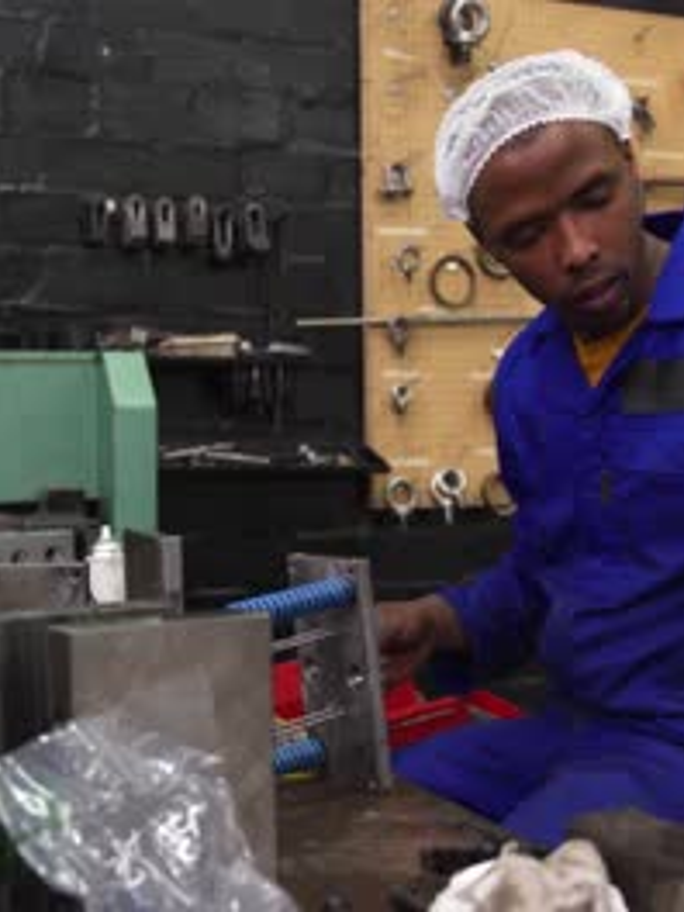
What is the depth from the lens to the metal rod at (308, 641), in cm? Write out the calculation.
Opposite edges: (272, 652), (335, 629)
Real size parallel to the image plane ≈ 6.9 cm
Size in the image = √((335 - 272)² + (652 - 629)²) = 67 px
Focal length ≈ 1470 px
Distance from the camera = focal length · real size / size in the image = 1470 · 6.9 / 67 = 151.4 cm
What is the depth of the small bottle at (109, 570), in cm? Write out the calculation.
Opposite edges: (103, 525), (109, 604)
Real size parallel to the image plane ≈ 8.3 cm
Size in the image = √((109 - 103)² + (604 - 525)²) = 79 px
Distance from the camera = focal length · real size / size in the image = 1470 · 8.3 / 79 = 154.4 cm
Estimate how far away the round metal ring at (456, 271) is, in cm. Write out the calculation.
Opposite edges: (451, 252), (451, 310)
Real size parallel to the image plane ≈ 12.6 cm
Size in the image = 310 - 252 = 58 px
Distance from the camera = focal length · real size / size in the image = 1470 · 12.6 / 58 = 319.3 cm
